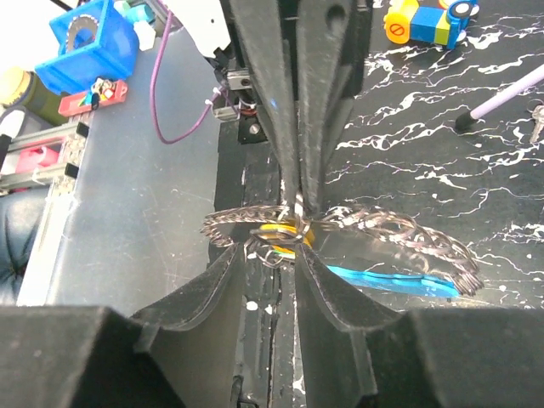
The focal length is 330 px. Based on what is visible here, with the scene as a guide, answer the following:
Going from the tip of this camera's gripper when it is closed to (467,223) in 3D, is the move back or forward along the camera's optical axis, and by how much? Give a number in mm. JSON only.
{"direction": "forward", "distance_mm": 275}

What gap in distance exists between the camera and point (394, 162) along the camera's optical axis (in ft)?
1.60

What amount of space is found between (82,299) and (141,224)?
18.6 centimetres

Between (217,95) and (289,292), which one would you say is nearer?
(289,292)

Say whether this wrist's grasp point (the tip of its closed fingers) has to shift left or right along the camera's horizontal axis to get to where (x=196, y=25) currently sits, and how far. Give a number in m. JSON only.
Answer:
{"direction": "left", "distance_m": 0.103}

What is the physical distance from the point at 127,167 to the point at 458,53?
64.3 centimetres

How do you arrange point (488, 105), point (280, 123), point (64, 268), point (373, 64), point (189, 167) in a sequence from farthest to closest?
point (64, 268)
point (189, 167)
point (373, 64)
point (488, 105)
point (280, 123)

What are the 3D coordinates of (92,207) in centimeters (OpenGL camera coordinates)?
(-38.7, -0.1, -71.2)

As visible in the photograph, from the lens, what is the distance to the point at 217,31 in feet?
1.53

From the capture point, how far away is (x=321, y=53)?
13.1 cm

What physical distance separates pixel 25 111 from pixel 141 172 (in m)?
1.79

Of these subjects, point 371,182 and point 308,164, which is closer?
point 308,164

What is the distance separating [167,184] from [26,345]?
2.108 ft

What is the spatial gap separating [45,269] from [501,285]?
82.2cm

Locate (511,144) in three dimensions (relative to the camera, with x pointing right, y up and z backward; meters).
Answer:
(0.315, 0.082, -0.434)

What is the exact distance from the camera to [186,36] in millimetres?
773

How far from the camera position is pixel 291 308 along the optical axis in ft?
1.58

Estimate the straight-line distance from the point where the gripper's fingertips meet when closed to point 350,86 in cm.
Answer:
9.9

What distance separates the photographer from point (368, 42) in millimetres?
165

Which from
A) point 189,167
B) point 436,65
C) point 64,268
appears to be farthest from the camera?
point 64,268

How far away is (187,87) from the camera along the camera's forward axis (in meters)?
0.71

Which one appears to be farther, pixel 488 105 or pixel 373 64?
pixel 373 64

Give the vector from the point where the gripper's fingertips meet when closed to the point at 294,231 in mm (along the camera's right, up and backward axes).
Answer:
(12, 8, -11)

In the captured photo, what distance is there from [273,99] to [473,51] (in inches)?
19.78

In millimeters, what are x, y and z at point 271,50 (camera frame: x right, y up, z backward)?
(0, 63, -134)

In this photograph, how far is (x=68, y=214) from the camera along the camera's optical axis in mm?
735

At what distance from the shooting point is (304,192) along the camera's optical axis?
14.6 centimetres
